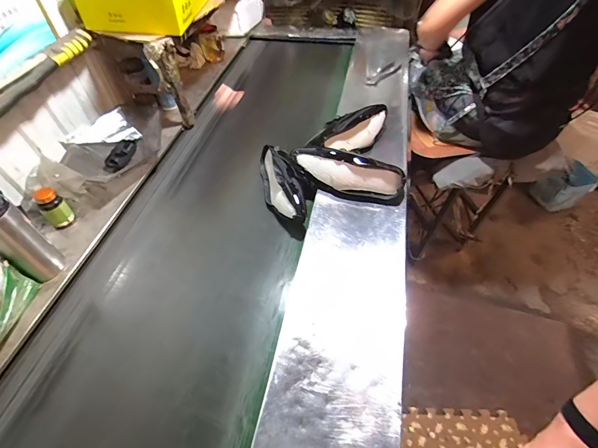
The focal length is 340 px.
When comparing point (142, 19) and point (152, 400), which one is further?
point (142, 19)

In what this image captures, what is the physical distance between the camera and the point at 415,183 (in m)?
1.597

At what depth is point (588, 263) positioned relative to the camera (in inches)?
56.56

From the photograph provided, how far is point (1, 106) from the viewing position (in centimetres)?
71.4

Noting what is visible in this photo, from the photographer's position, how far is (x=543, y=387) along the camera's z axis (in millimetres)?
1229

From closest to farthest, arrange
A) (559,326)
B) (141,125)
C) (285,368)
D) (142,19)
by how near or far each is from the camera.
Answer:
1. (285,368)
2. (142,19)
3. (141,125)
4. (559,326)

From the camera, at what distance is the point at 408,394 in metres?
1.265

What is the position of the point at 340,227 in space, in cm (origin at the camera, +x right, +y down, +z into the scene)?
(10.0, 1.0, 81.0)

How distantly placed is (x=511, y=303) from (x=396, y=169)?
1006mm

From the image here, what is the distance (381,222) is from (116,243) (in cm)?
62.3

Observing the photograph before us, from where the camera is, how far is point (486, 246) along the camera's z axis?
148.8 cm

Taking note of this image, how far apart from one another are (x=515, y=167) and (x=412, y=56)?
513 millimetres

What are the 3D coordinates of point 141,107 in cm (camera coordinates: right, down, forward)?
(-48.7, -36.1, 103.8)

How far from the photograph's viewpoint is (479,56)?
0.866 meters

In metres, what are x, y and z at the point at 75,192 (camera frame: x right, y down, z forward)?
(-0.546, -0.076, 0.819)

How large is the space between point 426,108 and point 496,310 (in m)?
0.925

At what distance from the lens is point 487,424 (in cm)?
118.0

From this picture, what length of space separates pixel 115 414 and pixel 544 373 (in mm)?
1433

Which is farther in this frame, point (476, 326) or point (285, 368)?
point (476, 326)

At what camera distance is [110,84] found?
1.041 metres

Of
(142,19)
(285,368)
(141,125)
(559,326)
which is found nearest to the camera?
(285,368)

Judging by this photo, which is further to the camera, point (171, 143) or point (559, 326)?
point (559, 326)

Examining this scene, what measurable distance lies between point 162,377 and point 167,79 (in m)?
0.759
